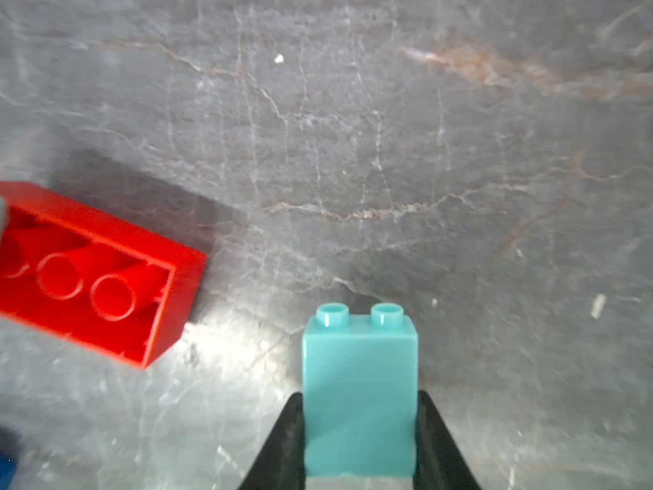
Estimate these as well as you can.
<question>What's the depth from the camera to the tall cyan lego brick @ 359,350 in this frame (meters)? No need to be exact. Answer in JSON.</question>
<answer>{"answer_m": 0.08}</answer>
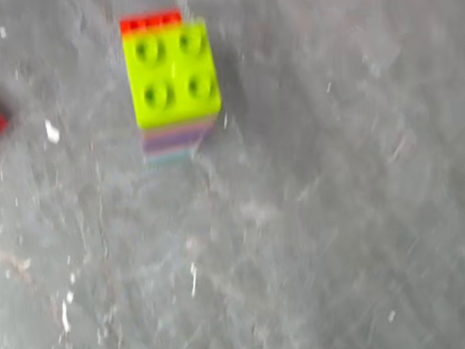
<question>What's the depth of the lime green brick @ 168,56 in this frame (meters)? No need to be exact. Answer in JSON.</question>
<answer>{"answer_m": 0.17}</answer>
